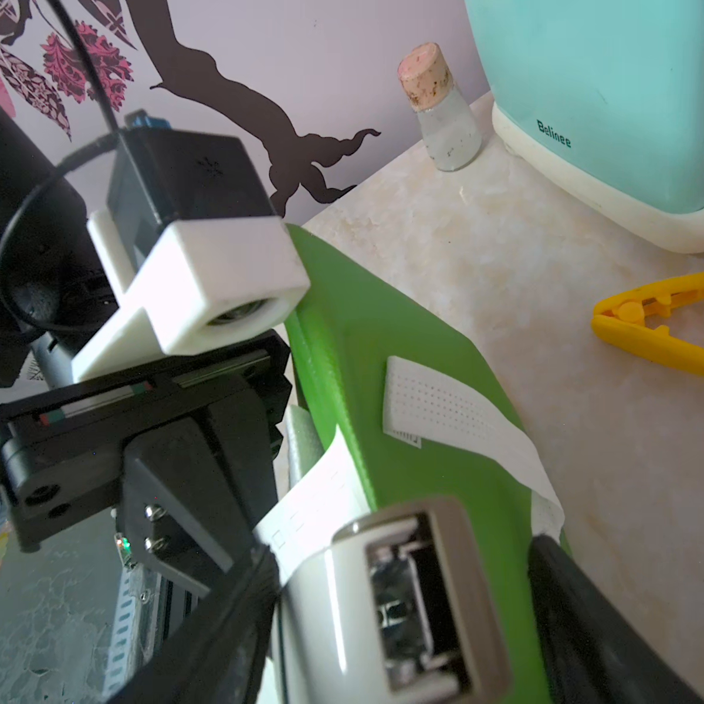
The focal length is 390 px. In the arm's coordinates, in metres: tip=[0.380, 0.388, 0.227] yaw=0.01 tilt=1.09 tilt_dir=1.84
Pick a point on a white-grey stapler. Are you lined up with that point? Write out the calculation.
White-grey stapler: pixel (400, 609)
Spot straight below the gripper: (545, 595)
Offset right in the image ≈ 0.015 m, after correcting for the viewing angle (in raw pixels, the point is left of the landing spot)
Offset up in the image ≈ -0.009 m
Image right, in the arm's axes = (cos(yaw), sin(yaw)) = (cos(0.01), sin(0.01)) = (1.000, 0.010)
Image up, in the arm's axes = (-sin(yaw), cos(yaw)) = (-0.010, 1.000)
Move = offset right · image right + offset up · image up = 0.015 · (1.000, 0.010) + (-0.009) · (-0.010, 1.000) = (0.015, -0.009) m
Goal = tip + move = (0.380, 0.388) + (0.015, -0.009) = (0.395, 0.379) m
Length of the move = √(0.015² + (-0.009)²) = 0.017 m
Lined up (within 0.02 m)? 0.017 < 0.02, so yes
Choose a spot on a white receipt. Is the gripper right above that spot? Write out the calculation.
White receipt: pixel (315, 493)
Spot straight below the gripper: (545, 595)
Offset right in the image ≈ -0.015 m
Offset up in the image ≈ 0.013 m
Image right, in the arm's axes = (cos(yaw), sin(yaw)) = (cos(0.01), sin(0.01)) = (1.000, 0.010)
Image up, in the arm's axes = (-sin(yaw), cos(yaw)) = (-0.010, 1.000)
Move = offset right · image right + offset up · image up = -0.015 · (1.000, 0.010) + 0.013 · (-0.010, 1.000) = (-0.015, 0.013) m
Goal = tip + move = (0.380, 0.388) + (-0.015, 0.013) = (0.365, 0.401) m
Length of the move = √((-0.015)² + 0.013²) = 0.01985 m
Lined up (within 0.02 m)? 0.01985 < 0.02, so yes
